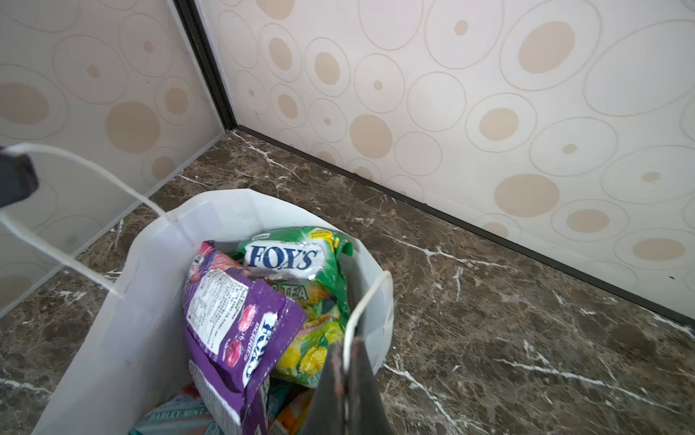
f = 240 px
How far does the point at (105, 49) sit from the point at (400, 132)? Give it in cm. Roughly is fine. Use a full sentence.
The vector from the point at (400, 132) to the point at (105, 49) has a length of 57 centimeters.
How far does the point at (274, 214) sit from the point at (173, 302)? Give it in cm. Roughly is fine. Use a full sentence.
The vector from the point at (173, 302) to the point at (274, 214) has a length of 11 centimeters.
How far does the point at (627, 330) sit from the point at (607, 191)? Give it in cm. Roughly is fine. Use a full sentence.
The vector from the point at (607, 191) to the point at (627, 330) has a length of 25 centimeters.
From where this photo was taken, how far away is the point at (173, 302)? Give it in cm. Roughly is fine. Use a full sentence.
The estimated depth of the point at (173, 302) from the camera is 21 centimeters.
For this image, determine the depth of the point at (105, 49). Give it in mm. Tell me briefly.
The point at (105, 49) sits 442 millimeters from the camera.
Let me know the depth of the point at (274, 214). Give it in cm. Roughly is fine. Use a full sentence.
The distance from the camera to the point at (274, 214) is 24 centimeters.
